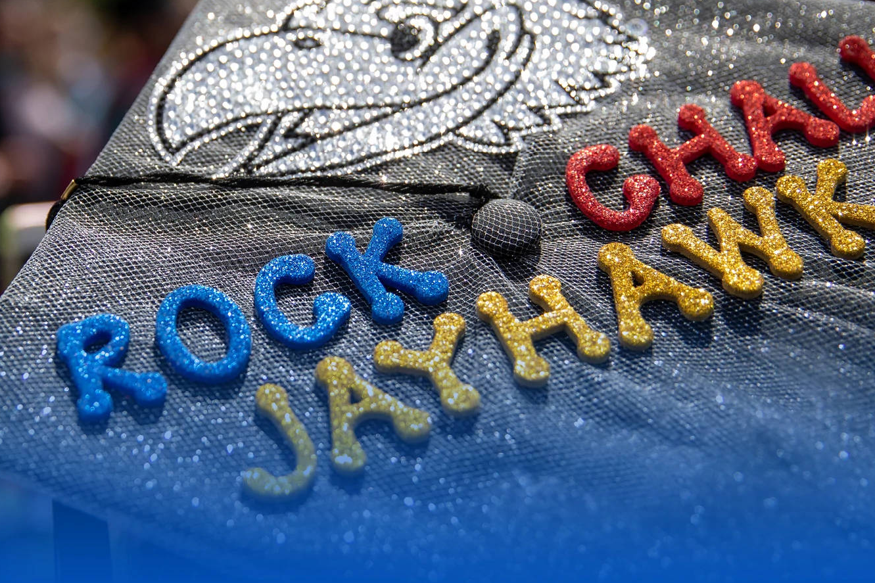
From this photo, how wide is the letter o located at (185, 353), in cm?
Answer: 2.7
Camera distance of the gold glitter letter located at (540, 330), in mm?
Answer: 294
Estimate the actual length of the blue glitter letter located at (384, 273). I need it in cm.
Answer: 3.3
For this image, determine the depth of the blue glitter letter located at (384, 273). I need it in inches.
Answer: 12.0
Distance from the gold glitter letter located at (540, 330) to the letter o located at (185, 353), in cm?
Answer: 8.9
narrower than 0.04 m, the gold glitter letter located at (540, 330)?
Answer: Yes.
